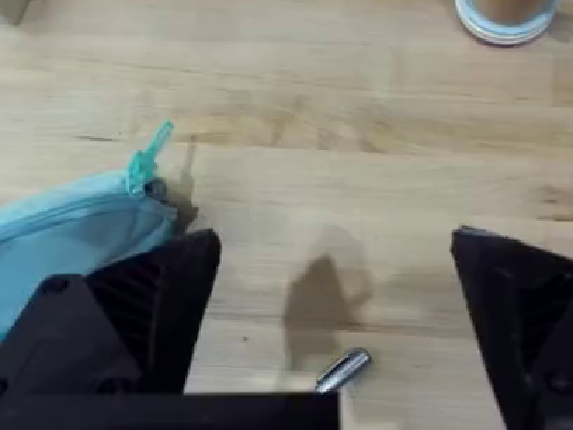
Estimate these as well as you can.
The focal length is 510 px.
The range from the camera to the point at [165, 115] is 43.0cm.
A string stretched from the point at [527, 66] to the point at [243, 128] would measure 23.3cm.
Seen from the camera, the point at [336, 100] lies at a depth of 41.1cm.
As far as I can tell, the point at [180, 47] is 44.0cm from the camera.
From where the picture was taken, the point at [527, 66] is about 39.3cm away.
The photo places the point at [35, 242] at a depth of 33.5cm.
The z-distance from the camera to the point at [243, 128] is 41.8cm.
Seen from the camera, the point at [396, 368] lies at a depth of 36.7cm.
